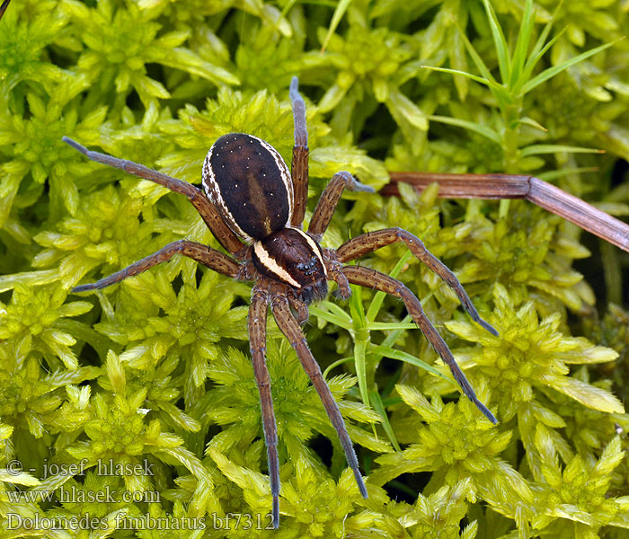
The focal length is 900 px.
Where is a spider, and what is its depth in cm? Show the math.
Position in the image: (286, 257)
Edges: (66, 138), (494, 422)
Size in pixels = √((494 − 66)² + (422 − 138)²) = 514 px
True size ≈ 4.6 cm
Distance from the camera = focal length × true size / size in pixels = 900 × 4.6 / 514 = 8.1 cm
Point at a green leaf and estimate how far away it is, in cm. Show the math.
Position in the image: (562, 67)
Edges: (522, 88), (617, 39)
Size in pixels = √((617 − 522)² + (88 − 39)²) = 107 px
True size ≈ 1.0 cm
Distance from the camera = focal length × true size / size in pixels = 900 × 1.0 / 107 = 8.4 cm
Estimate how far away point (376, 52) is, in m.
0.091
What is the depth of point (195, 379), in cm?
7.7
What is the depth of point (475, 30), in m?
0.097
